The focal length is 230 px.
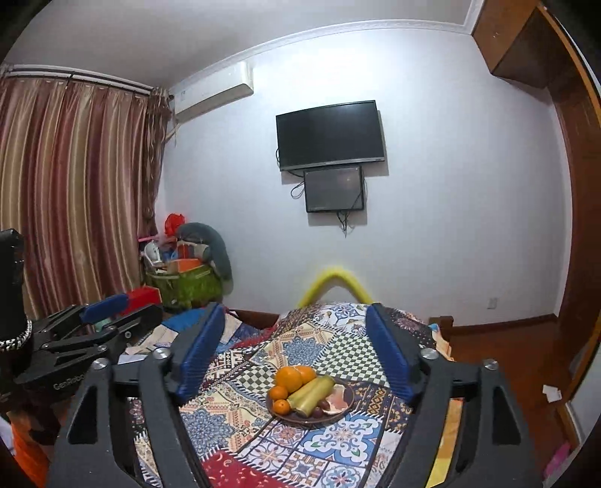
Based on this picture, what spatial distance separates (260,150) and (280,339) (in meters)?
1.455

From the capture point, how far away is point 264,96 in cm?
157.4

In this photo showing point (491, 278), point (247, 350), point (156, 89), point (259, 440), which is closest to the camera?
point (259, 440)

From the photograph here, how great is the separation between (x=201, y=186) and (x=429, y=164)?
6.008 feet

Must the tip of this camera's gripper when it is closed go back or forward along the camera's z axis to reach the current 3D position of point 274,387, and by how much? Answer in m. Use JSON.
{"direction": "forward", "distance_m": 0.302}

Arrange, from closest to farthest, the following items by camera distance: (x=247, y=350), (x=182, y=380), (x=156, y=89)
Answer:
(x=182, y=380), (x=247, y=350), (x=156, y=89)

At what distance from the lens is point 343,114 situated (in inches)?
53.01

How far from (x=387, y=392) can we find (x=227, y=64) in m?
2.479

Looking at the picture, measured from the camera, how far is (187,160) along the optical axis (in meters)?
1.941

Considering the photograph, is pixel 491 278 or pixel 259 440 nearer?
pixel 259 440

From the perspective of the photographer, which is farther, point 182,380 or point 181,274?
point 181,274

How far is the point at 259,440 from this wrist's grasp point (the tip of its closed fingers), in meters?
0.384

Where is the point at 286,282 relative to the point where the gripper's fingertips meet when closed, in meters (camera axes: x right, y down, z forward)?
(-0.057, 0.221, 1.661)

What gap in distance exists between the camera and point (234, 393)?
0.456 meters

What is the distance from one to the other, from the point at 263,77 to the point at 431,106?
132.8cm

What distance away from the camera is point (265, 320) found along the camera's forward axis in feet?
3.774

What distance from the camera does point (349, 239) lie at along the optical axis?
1.565 meters

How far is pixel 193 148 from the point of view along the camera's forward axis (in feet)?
6.226

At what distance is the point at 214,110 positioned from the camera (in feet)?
5.749

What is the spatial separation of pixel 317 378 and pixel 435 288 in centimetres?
133.2

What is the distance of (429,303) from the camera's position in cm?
143.7

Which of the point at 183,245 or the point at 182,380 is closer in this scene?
the point at 182,380

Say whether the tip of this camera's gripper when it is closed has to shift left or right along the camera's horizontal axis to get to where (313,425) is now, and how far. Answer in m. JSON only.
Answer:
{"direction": "right", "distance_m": 0.039}

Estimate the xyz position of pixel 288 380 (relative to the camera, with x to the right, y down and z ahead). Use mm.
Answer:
(-11, 283, 444)

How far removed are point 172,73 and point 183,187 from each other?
1.222 metres

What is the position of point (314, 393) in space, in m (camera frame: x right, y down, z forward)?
(0.043, 0.295, 0.410)

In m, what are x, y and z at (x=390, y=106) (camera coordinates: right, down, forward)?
(0.664, -0.981, 1.276)
